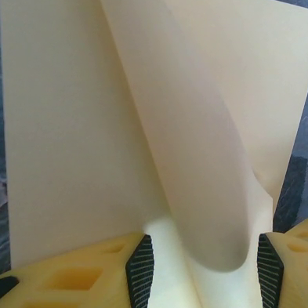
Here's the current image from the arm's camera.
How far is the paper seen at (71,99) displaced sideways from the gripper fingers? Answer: left 29 mm
